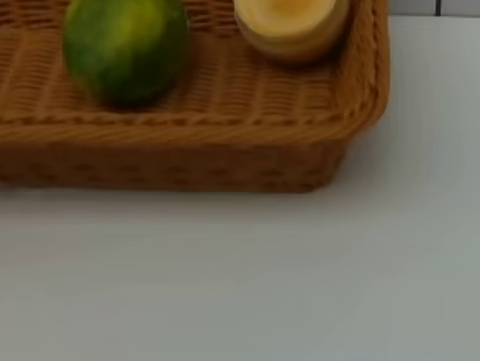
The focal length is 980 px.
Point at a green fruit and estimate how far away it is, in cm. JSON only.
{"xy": [126, 36], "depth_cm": 53.6}
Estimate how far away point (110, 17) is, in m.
0.537
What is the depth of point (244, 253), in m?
0.506
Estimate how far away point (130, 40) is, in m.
0.537
